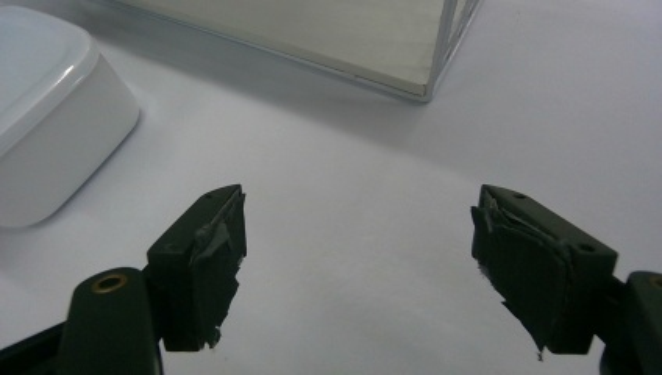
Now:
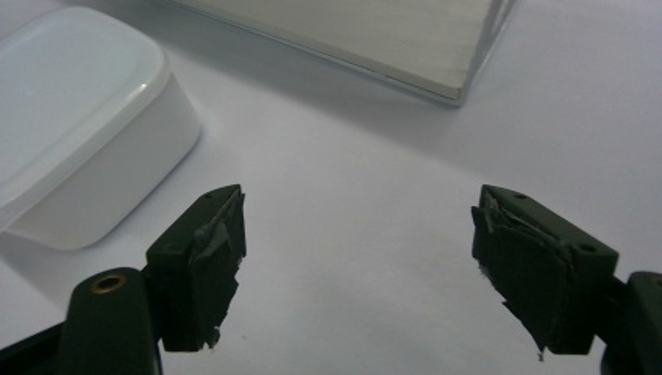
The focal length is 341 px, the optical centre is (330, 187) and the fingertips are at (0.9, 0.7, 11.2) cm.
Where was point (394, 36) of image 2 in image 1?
[360, 36]
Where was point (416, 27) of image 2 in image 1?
[381, 26]
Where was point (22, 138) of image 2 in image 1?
out of view
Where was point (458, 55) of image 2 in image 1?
[423, 53]
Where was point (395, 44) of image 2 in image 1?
[361, 44]
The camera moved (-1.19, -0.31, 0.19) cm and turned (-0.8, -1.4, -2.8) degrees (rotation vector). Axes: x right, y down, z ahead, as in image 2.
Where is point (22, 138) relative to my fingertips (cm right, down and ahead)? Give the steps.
Match in image 1: out of view, so can't triangulate
Depth ~ 16.1 cm
Right of the camera ~ -14.7 cm
Down from the camera ~ -2.3 cm
From the fingertips = (right, down, depth) - fingertips = (-14.7, -2.3, 16.1) - (0.9, 0.7, 11.2) = (-15.6, -3.0, 4.9) cm
If I closed now, would that point be between the fingertips? no
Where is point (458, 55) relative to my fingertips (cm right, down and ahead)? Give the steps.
Match in image 1: (423, 53)
Lens distortion: small
With the camera's turn undone = (423, 53) rotated by (0.8, 1.4, 2.8) degrees = (439, 51)
Disparity in x = 439 - 458 = -19 px
Pixels from centre = 439 - 330 = 109 px
Depth = (focal length * move right - pixels from centre * move ahead) / disparity = (341 * (-1.19) - 109 * 0.19) / (-19) = (-405.79 - 20.71) / (-19) = -426.5 / (-19) = 22.4 cm
Right of the camera = (x - centre x) * depth / focal length = (458 - 330) * 22.4 / 341 = 8.4 cm
Down from the camera = (y - centre y) * depth / focal length = (55 - 187) * 22.4 / 341 = -8.7 cm
From the fingertips = (right, down, depth) - fingertips = (8.4, -8.7, 22.4) - (0.9, 0.7, 11.2) = (7.5, -9.4, 11.2) cm
If I closed now, would that point be between the fingertips? no
